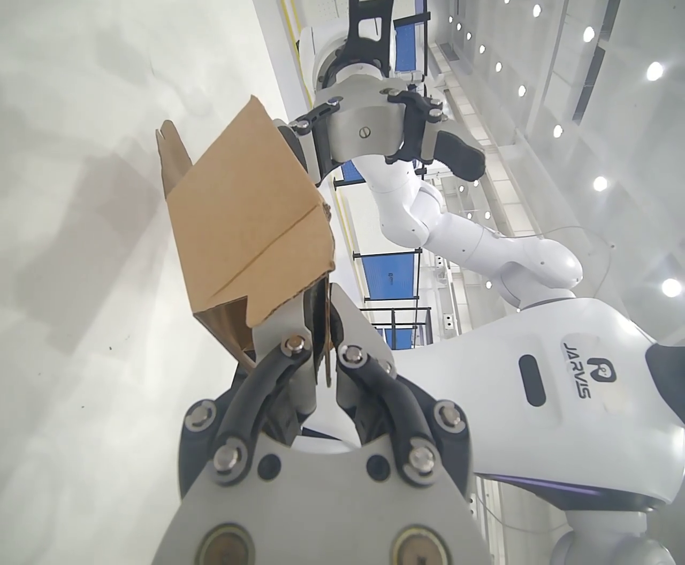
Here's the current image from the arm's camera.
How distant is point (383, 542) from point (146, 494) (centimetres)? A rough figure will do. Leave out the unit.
27
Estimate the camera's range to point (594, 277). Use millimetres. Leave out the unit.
3635
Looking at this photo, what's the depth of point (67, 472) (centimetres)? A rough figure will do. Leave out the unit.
16
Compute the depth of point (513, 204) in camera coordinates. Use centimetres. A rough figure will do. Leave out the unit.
488
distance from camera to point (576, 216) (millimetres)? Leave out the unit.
3846
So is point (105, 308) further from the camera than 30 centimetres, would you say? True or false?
false
